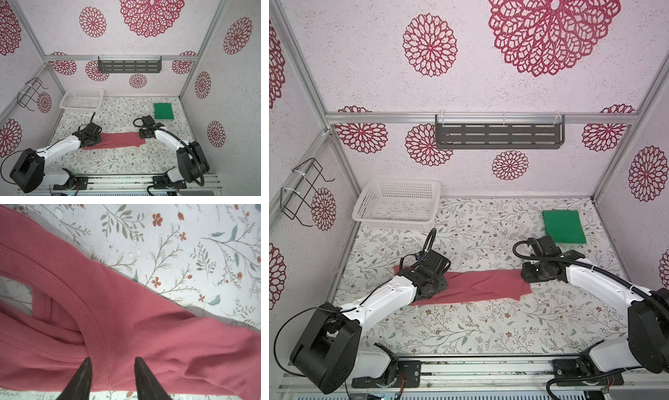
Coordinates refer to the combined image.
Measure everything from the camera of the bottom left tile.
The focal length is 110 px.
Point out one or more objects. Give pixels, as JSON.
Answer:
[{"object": "neckline band", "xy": [85, 312]}]

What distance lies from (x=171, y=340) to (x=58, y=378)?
0.466 feet

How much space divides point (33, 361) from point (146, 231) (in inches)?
7.79

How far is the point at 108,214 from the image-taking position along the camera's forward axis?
0.13 m

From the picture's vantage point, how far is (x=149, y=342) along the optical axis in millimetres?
143

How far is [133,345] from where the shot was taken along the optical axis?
136mm

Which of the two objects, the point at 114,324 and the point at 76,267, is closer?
the point at 76,267

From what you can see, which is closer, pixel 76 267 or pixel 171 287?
pixel 76 267

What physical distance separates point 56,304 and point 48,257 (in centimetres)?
4.8

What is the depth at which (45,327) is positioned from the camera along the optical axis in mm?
109

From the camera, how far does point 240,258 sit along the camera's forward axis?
8.49 inches

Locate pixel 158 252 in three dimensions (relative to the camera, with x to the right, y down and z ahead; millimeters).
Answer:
(38, -64, 160)

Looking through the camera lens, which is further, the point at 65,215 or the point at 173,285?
the point at 173,285

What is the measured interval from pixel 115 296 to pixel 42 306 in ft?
0.27

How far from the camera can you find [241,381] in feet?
0.68

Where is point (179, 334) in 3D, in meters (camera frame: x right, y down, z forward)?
(0.063, 0.040, 0.156)

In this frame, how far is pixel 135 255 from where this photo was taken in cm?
14.8

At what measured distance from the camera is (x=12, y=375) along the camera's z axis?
0.302 feet
